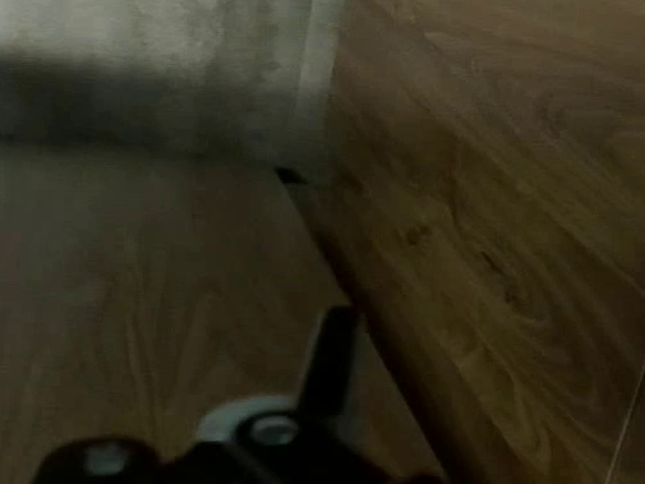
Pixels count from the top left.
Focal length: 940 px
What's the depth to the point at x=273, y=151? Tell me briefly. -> Around 1042 mm.
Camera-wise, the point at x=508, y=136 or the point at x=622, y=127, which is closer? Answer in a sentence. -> It looks like the point at x=622, y=127 is nearer.
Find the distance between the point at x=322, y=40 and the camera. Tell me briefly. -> Looks like 1003 mm.
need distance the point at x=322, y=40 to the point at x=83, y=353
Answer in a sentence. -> My estimate is 559 mm.
